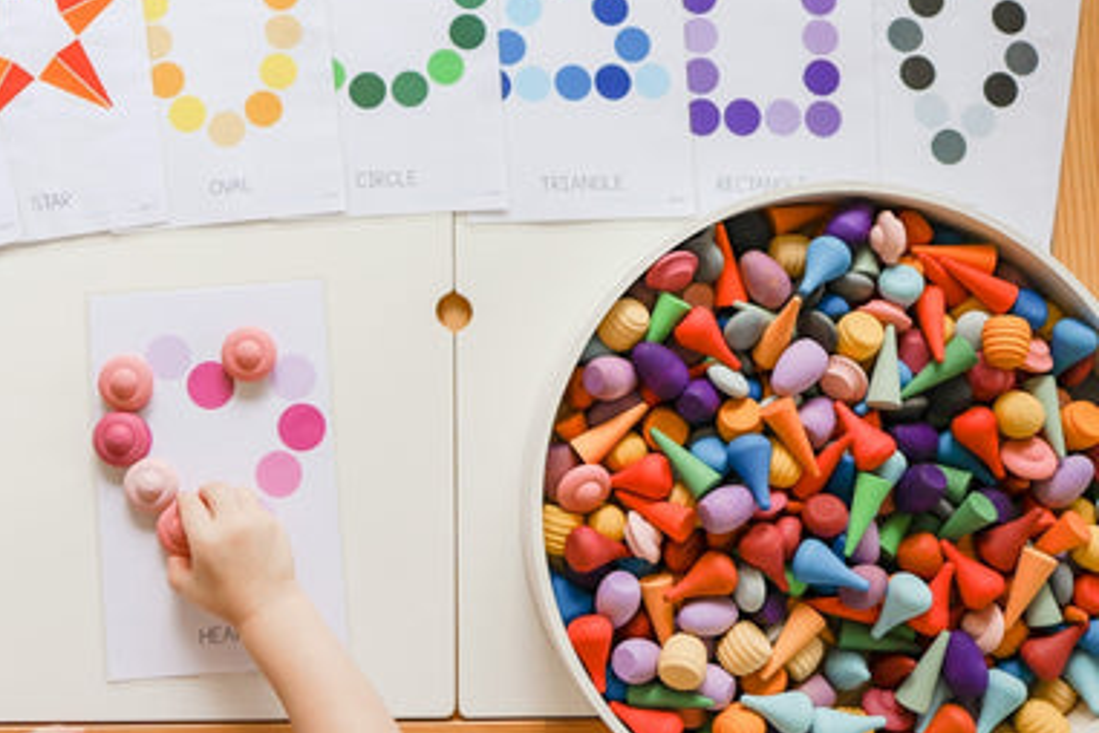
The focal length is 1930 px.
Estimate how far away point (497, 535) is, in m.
0.915
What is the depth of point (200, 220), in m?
0.929
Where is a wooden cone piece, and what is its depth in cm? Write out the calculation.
Position in the image: (607, 434)
Edges: (581, 454), (644, 405)
Size in pixels = √((644 - 581)² + (454 - 405)²) = 80 px
Actual size ≈ 3.7 cm
Distance from the camera = focal length × actual size / size in pixels = 1930 × 3.7 / 80 = 89.3 cm
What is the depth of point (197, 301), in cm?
92.4
